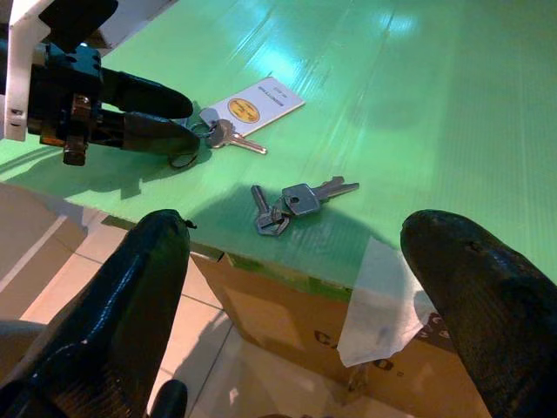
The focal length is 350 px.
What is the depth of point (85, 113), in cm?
19.6
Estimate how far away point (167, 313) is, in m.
0.079
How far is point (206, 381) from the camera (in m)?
0.739
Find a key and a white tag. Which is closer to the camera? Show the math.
Key: pixel (302, 199), depth ≈ 21.9 cm
White tag: pixel (267, 100), depth ≈ 29.5 cm
Compare the depths: 21.9 < 29.5
Closer to the camera: key
